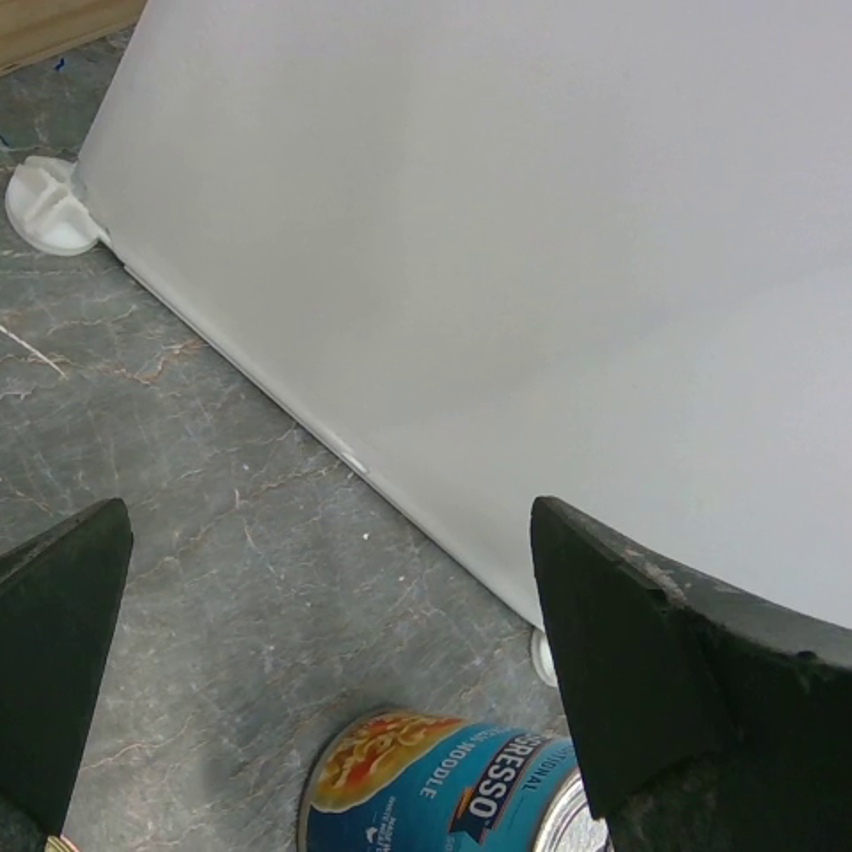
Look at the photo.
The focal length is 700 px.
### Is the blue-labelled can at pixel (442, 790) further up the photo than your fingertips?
no

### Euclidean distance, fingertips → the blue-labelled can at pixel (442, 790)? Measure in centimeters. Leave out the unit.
11.7

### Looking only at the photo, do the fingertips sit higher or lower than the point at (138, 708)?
higher

